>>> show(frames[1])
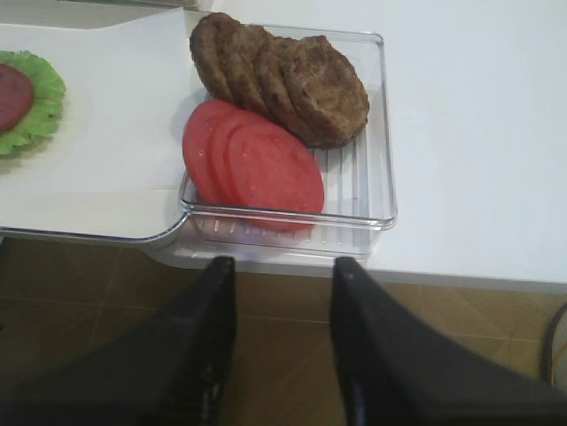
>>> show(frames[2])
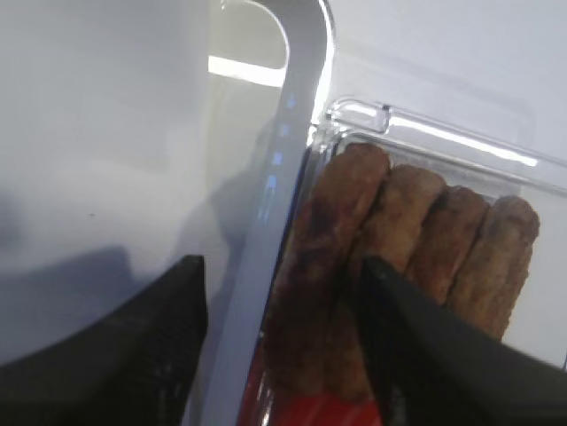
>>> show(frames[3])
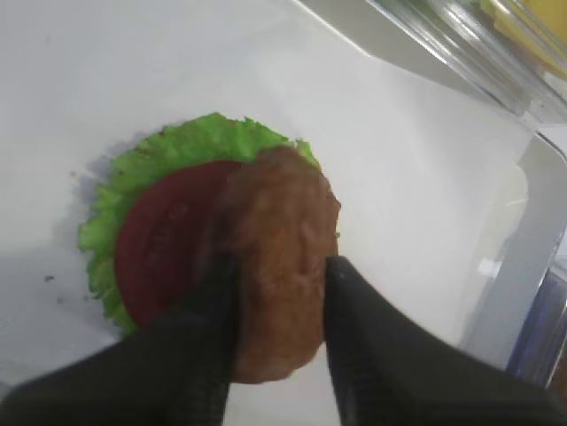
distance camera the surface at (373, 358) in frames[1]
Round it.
Looks like 7 cm.
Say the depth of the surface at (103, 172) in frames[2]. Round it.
Depth: 16 cm.
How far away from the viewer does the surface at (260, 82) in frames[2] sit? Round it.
The depth is 17 cm.
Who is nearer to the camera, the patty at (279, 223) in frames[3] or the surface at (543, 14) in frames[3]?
The patty at (279, 223) in frames[3] is nearer.
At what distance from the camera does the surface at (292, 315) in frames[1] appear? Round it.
Roughly 117 cm from the viewpoint.
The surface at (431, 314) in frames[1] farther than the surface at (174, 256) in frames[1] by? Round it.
Estimated 83 cm.
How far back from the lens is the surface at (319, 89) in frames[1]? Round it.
The surface at (319, 89) in frames[1] sits about 33 cm away.
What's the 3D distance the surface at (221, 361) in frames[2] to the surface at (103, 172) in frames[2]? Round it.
About 9 cm apart.
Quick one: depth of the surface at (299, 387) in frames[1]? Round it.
I'd estimate 107 cm.
